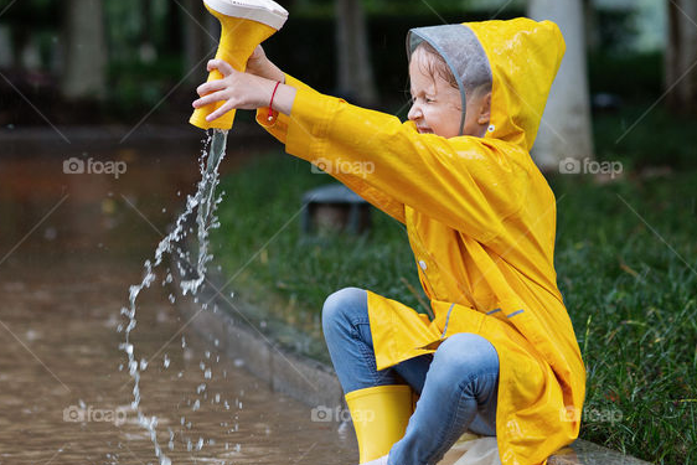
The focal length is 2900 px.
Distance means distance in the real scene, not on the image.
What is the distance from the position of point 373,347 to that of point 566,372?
66cm

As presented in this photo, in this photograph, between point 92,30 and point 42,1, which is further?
point 42,1

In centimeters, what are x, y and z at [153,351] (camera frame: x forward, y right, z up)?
(1206, -81, -50)

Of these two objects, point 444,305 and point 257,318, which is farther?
point 257,318

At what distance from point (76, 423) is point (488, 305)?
111 inches

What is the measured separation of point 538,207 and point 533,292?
0.21 m

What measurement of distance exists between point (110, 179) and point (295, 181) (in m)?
7.68

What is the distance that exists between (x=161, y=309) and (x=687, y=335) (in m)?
4.87

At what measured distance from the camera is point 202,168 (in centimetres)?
889

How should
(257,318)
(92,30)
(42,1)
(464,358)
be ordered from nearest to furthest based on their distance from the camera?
(464,358)
(257,318)
(92,30)
(42,1)

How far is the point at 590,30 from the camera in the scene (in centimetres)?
5378

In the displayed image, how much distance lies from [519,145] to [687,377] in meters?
1.48

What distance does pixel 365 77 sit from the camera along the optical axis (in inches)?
1569

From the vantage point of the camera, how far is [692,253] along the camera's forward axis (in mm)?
12816

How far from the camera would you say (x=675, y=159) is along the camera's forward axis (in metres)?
23.0

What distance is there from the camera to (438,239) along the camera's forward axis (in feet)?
24.1

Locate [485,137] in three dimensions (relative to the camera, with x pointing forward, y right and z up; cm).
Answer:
(724, 34, 24)

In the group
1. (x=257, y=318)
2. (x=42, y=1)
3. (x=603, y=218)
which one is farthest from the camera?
(x=42, y=1)

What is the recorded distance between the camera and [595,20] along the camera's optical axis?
192 ft

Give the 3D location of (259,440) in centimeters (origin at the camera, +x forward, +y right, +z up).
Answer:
(923, -28, -66)

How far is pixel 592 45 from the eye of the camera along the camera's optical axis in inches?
2167

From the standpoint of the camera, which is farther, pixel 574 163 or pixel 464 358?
pixel 574 163

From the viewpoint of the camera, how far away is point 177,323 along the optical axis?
13.3 m
